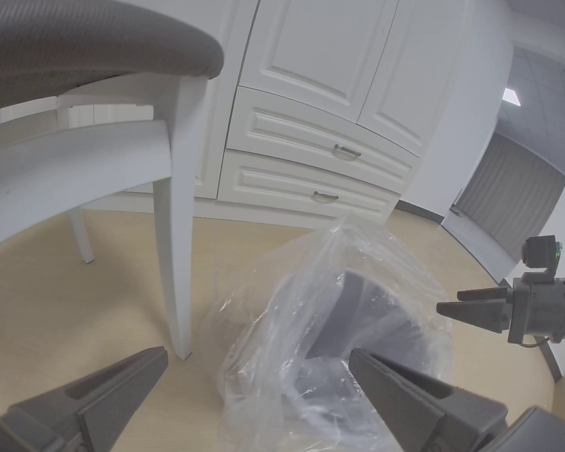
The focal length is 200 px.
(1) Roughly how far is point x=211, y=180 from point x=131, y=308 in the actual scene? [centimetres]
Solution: 44.8 centimetres.
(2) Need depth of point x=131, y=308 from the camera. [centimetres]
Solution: 33.5 centimetres.
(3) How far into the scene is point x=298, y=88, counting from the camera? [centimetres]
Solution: 53.4 centimetres.
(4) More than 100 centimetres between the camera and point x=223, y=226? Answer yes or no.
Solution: No.
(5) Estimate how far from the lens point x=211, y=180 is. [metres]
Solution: 0.630 metres.
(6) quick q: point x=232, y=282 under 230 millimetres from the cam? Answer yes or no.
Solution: No.
